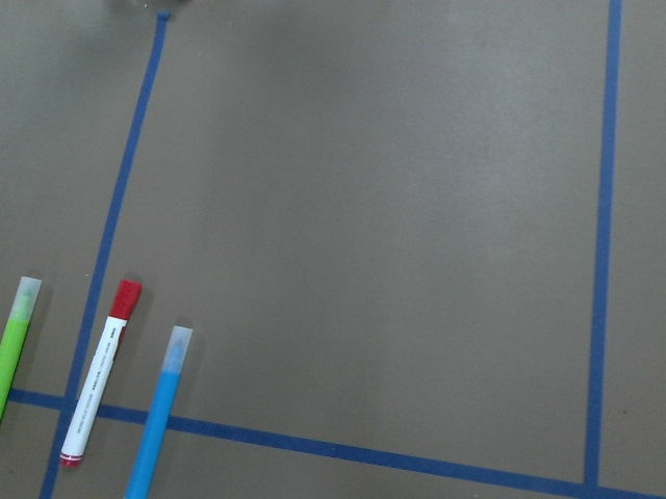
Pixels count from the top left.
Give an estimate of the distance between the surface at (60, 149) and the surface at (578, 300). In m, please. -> approximately 0.456m
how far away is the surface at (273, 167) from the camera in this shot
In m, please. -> approximately 0.410m
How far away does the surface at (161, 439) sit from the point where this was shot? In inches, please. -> approximately 14.3in
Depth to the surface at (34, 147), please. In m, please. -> approximately 0.438m
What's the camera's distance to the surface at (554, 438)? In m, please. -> approximately 0.341m
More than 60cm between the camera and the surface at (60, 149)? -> no
